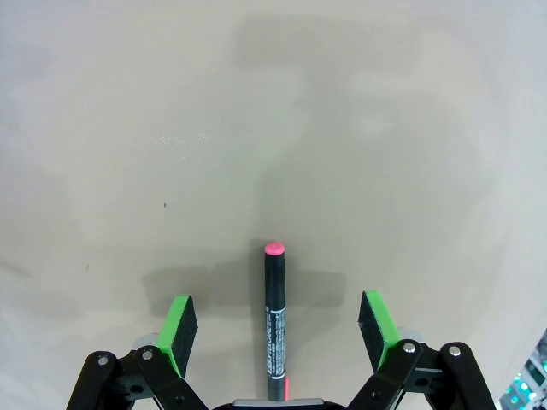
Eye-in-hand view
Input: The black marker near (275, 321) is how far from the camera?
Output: Approximately 15.2 centimetres
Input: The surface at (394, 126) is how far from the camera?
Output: Approximately 12.9 centimetres
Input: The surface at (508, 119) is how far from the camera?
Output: Approximately 12.9 centimetres
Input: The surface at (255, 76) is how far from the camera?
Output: Approximately 11.8 centimetres
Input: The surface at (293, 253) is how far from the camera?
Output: Approximately 14.8 centimetres
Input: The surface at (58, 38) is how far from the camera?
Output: Approximately 10.1 centimetres
